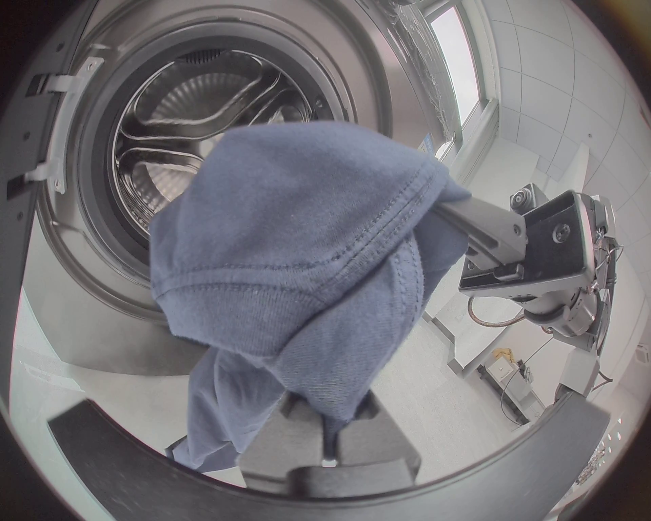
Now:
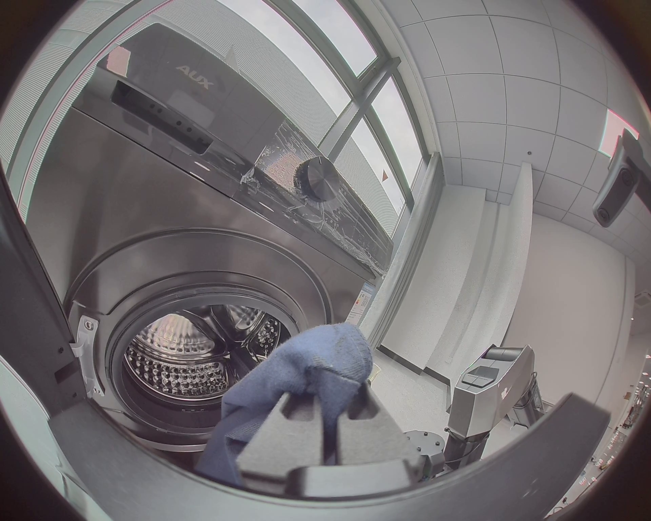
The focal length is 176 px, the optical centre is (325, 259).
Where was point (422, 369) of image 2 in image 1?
[431, 318]
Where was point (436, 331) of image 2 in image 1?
[455, 284]
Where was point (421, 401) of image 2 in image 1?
[426, 347]
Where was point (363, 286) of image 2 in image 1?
[426, 138]
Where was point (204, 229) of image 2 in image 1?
out of view
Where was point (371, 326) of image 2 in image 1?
hidden
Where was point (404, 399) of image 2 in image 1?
[411, 339]
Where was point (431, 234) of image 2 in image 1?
[473, 184]
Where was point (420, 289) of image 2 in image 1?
hidden
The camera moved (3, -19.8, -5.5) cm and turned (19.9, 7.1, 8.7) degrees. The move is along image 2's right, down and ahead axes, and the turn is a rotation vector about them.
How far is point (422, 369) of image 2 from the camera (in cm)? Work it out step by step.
Match in image 1: (431, 318)
Lens distortion: too large to triangulate
Estimated depth: about 189.2 cm
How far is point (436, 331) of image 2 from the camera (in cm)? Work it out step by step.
Match in image 1: (455, 284)
Lens distortion: too large to triangulate
Estimated depth: about 199.0 cm
